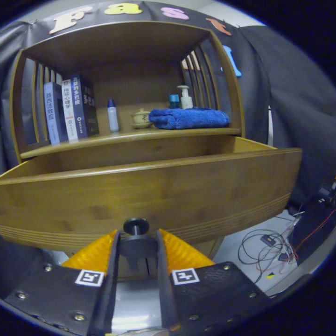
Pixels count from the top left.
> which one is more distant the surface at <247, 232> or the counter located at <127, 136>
The surface at <247, 232>, it's more distant.
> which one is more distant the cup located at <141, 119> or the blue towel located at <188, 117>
The cup, it's more distant.
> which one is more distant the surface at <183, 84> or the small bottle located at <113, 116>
The surface at <183, 84>, it's more distant.
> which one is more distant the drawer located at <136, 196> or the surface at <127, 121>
The surface at <127, 121>, it's more distant.
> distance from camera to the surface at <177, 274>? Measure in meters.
The camera is 0.062 m from the surface at <177, 274>.
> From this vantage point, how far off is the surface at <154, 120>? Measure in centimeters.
Maybe 41.0 cm.
